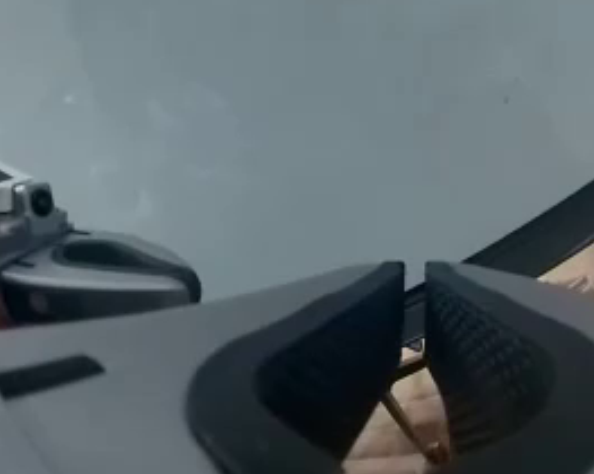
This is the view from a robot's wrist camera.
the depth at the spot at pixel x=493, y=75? 184 mm
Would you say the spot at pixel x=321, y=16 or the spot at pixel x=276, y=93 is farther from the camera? The spot at pixel x=276, y=93
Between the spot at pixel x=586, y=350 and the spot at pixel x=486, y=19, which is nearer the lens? The spot at pixel x=586, y=350
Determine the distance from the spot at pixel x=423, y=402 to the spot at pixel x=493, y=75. 1331 mm
